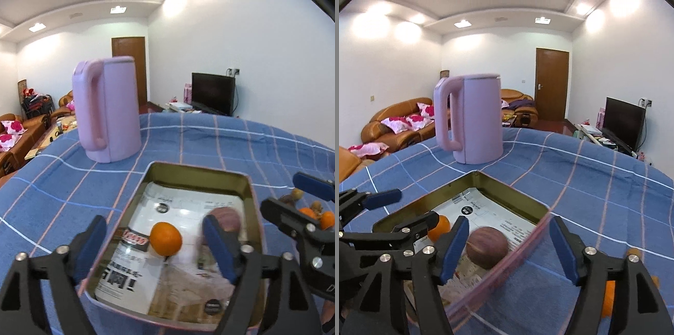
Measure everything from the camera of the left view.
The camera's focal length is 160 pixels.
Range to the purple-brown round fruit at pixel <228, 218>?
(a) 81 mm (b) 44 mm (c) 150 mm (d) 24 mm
c
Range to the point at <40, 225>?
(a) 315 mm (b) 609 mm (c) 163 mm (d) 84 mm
c
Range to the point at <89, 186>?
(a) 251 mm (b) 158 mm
a
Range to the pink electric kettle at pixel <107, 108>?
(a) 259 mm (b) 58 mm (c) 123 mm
a
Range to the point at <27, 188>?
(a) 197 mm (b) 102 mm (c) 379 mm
a
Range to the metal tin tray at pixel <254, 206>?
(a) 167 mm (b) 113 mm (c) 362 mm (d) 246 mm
a
